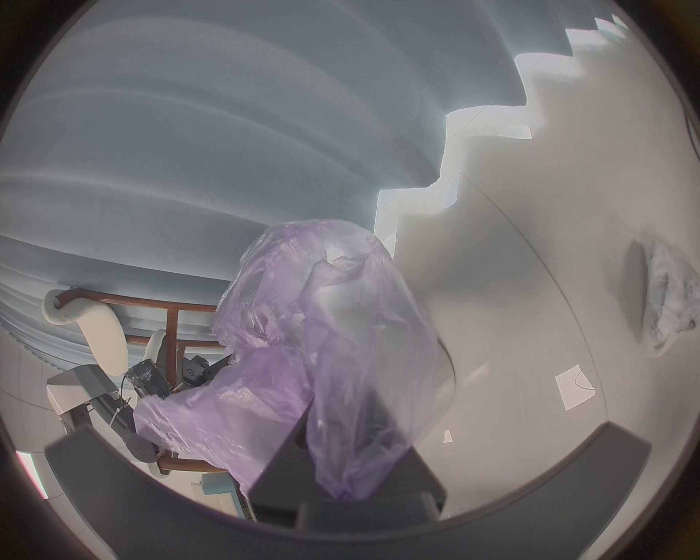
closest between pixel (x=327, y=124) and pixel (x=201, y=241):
pixel (x=327, y=124)
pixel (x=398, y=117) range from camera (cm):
17.3
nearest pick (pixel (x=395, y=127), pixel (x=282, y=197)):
pixel (x=395, y=127)
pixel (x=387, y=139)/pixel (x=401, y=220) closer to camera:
pixel (x=387, y=139)
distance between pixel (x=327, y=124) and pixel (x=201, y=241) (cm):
30.3
